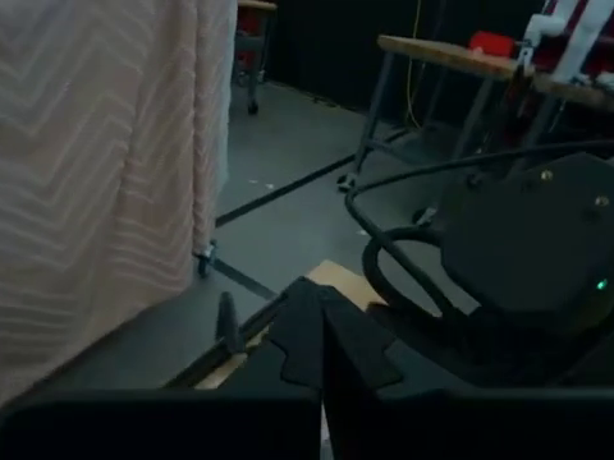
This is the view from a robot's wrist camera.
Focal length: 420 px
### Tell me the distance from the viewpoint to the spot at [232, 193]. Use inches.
Around 99.0 inches.

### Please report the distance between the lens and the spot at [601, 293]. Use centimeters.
Around 18.2 centimeters.

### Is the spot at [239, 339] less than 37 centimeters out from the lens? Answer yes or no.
No.

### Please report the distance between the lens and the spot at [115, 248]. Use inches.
Around 43.6 inches.

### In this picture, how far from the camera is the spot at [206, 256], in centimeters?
Around 165.5 centimeters.

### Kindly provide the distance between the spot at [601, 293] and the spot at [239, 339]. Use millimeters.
Around 421 millimeters.

